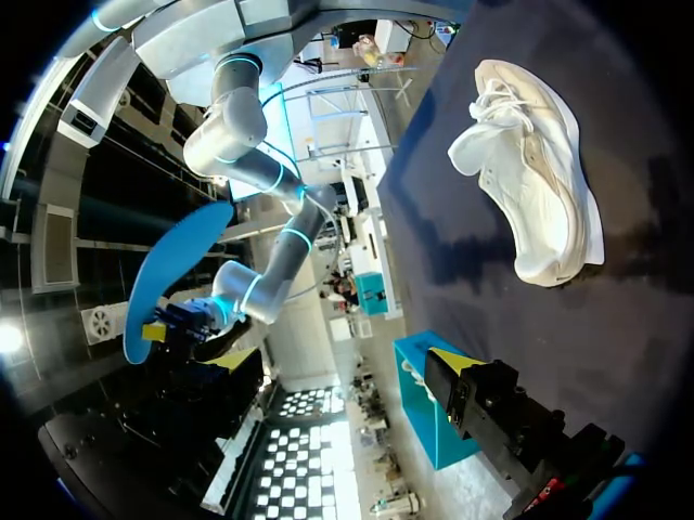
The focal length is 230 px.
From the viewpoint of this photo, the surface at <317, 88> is 2.55 metres away.
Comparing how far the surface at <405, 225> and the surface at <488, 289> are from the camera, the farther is the surface at <405, 225>.
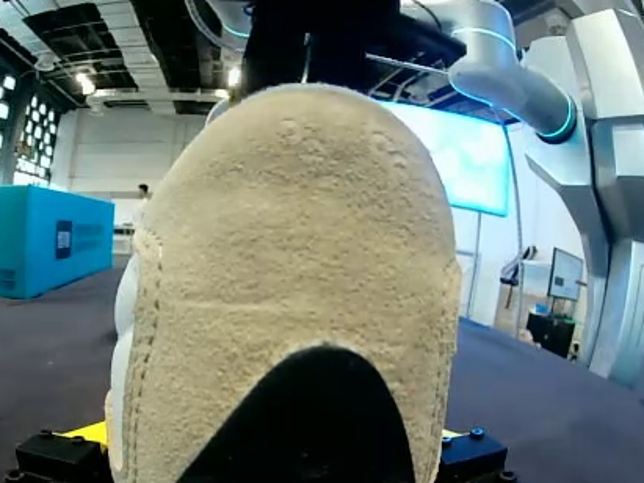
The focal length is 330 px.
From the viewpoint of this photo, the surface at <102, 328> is 0.24 metres away.
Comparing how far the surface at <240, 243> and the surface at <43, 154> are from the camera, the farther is the surface at <43, 154>.
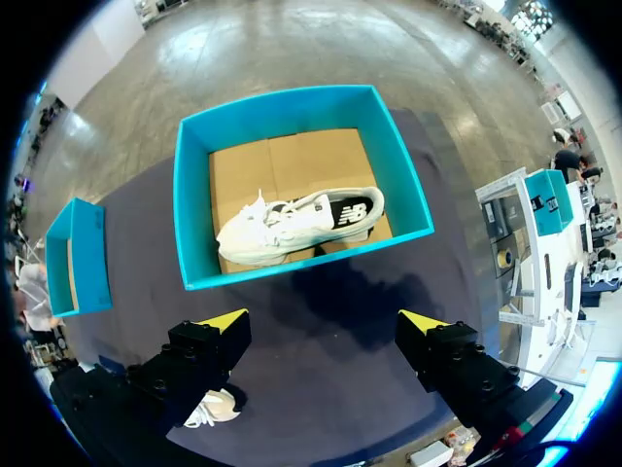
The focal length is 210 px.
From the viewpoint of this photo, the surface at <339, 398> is 0.36 metres away.
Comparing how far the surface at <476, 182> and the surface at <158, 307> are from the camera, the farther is the surface at <476, 182>.
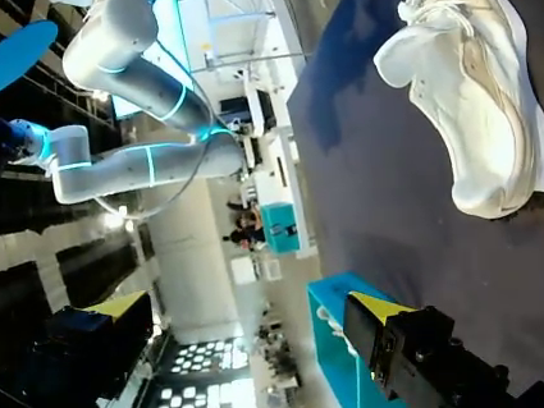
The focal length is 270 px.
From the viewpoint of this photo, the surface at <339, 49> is 0.51 metres away.
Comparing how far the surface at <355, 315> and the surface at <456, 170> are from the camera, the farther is the surface at <456, 170>.
